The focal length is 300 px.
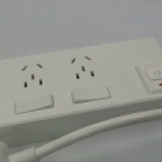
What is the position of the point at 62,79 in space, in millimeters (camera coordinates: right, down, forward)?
(-15, -1, 249)

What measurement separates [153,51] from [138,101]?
2.67 inches

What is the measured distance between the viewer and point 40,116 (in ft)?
0.718

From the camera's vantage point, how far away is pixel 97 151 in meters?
0.218

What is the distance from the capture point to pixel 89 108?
22.0cm

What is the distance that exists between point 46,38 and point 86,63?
100 millimetres

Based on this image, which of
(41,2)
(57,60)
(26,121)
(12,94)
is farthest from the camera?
(41,2)

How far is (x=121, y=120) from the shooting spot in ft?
0.597

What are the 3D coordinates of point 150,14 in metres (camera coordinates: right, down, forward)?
(0.088, -0.084, 0.374)

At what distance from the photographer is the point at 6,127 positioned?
216 millimetres

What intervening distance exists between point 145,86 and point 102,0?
216 millimetres

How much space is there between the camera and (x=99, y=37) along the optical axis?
342mm

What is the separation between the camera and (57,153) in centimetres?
22.0

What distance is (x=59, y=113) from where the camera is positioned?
0.219 metres

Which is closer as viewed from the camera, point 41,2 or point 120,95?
point 120,95

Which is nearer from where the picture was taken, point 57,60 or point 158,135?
point 158,135

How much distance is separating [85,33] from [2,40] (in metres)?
0.097

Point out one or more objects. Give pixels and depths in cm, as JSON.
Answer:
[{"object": "strip", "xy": [45, 94], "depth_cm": 23.7}]
